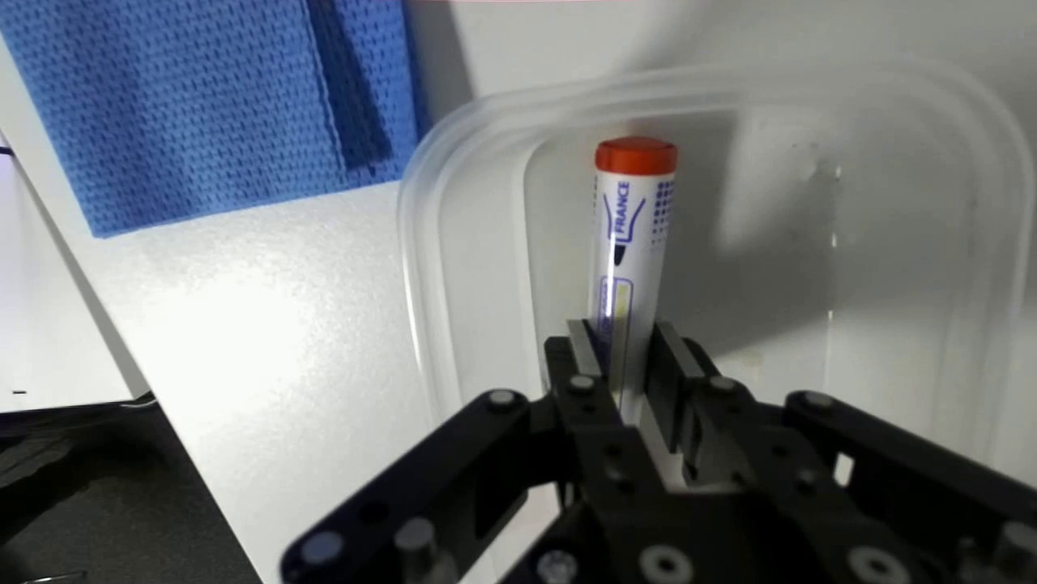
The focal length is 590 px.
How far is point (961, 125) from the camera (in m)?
0.145
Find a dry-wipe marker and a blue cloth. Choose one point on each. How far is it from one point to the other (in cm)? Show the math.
Dry-wipe marker: pixel (635, 161), depth ~ 13.6 cm
Blue cloth: pixel (224, 104), depth ~ 18.0 cm
Gap in the image plane ~ 11.9 cm
Depth gap = 18.0 - 13.6 = 4.4 cm
Total distance = sqrt(gap in the image plane**2 + depth gap**2) = sqrt(11.9**2 + 4.4**2) = 12.7 cm
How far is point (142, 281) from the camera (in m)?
0.228
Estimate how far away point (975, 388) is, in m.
0.168
